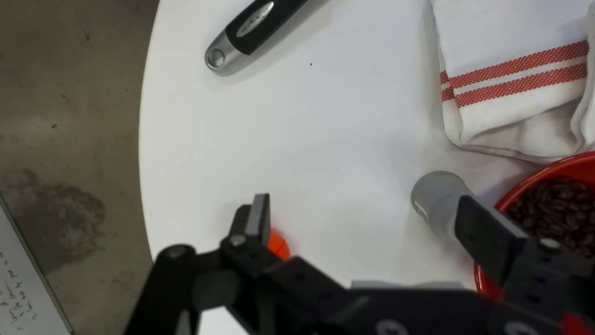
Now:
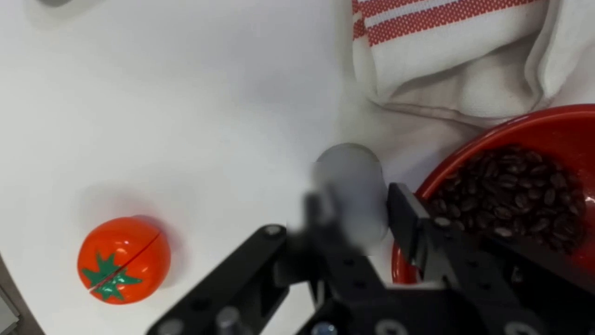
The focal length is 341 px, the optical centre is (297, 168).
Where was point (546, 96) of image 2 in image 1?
[587, 142]
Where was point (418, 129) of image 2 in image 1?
[486, 164]
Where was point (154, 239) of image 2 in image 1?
[282, 244]
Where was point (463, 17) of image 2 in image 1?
[525, 90]
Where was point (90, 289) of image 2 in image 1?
hidden
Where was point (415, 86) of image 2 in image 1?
[485, 133]
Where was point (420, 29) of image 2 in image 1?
[494, 97]
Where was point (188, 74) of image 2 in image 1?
[314, 122]
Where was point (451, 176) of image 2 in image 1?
[515, 199]
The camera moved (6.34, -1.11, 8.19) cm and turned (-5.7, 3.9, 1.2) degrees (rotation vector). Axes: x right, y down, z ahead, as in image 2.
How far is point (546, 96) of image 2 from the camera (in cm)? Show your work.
Match in image 1: (587, 142)
Lens distortion: small
Without the rotation = (587, 142) rotated by (5.7, -3.9, -1.2) degrees = (552, 104)
Disparity in y = 104 - 96 = 8 px, too small to triangulate
Estimated depth ~ 15.8 cm
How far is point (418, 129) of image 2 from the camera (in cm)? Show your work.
Match in image 1: (486, 164)
Lens distortion: small
Without the rotation = (486, 164) rotated by (5.7, -3.9, -1.2) degrees = (457, 127)
Disparity in x = 457 - 418 = 39 px
Pixels from centre = 457 - 297 = 160 px
Depth = (focal length * move right - pixels from centre * move ahead) / disparity = (341 * 6.34 - 160 * 8.19) / 39 = (2161.94 - 1310.4) / 39 = 851.54 / 39 = 21.8 cm
